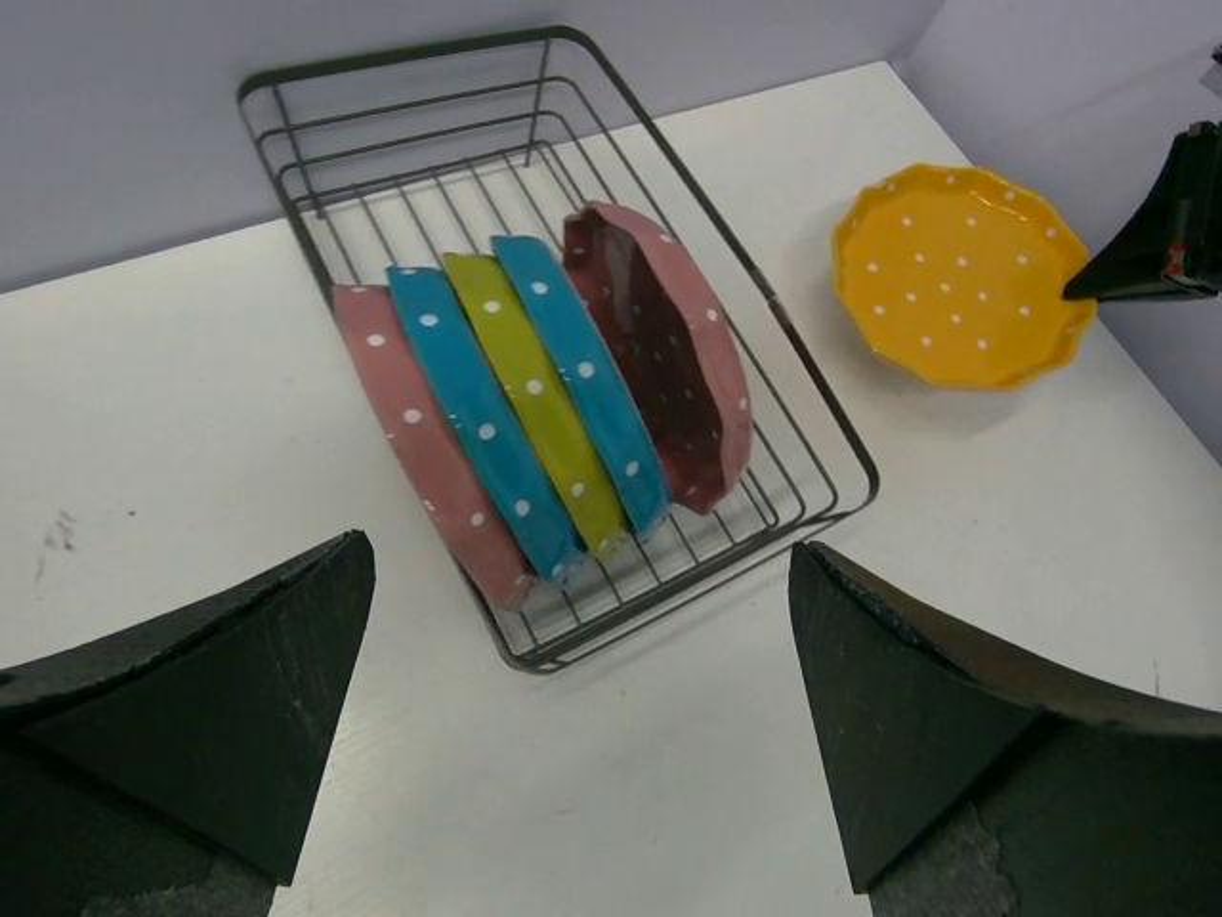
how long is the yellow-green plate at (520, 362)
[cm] 16.2
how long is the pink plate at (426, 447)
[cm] 17.1
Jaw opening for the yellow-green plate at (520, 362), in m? 0.025
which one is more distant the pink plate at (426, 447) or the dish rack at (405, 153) dish rack
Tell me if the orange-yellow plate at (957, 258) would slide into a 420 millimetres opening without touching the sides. yes
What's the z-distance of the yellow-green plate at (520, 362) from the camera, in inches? 13.3
